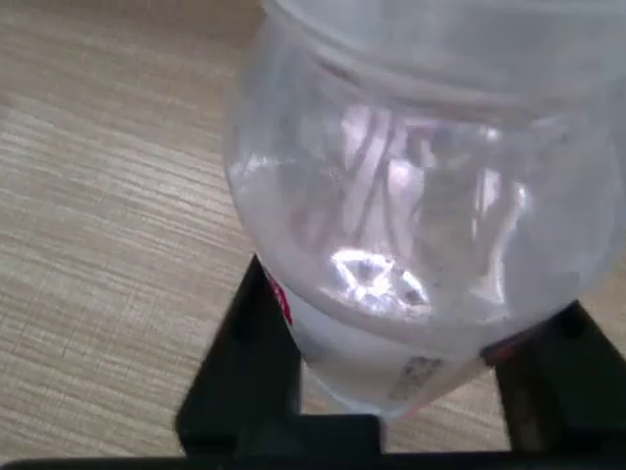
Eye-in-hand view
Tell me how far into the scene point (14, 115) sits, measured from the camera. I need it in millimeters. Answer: The depth is 254 millimeters.
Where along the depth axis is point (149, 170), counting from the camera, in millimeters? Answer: Its depth is about 236 millimeters.
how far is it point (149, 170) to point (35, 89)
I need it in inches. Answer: I'd say 3.5 inches.
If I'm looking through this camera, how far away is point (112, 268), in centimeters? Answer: The depth is 22.1 centimeters.
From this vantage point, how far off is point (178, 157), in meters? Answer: It's 0.238 meters away.
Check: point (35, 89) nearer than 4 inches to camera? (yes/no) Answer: No.
